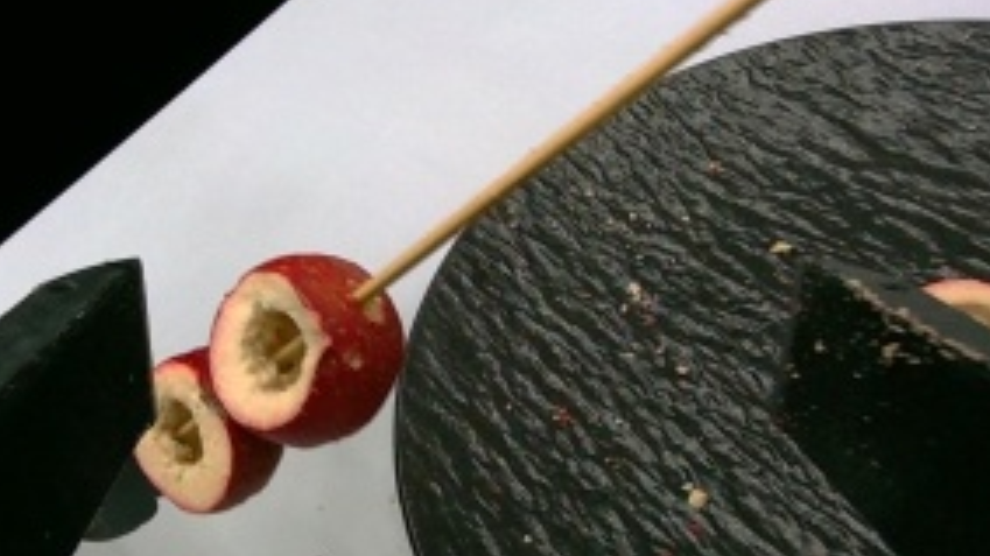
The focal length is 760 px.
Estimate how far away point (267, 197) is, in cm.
35.1
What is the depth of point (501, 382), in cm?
20.4
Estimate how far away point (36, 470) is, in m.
0.070
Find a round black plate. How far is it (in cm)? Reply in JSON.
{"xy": [914, 148], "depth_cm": 19.3}
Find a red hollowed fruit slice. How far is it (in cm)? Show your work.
Location: (267, 347)
Endpoints: (220, 305), (389, 389)
Size in the image = √((389 - 220)² + (389 - 305)²) = 189 px
Actual size ≈ 3.0 cm
Depth = focal length × actual size / size in the image = 760 × 3.0 / 189 = 12.1 cm
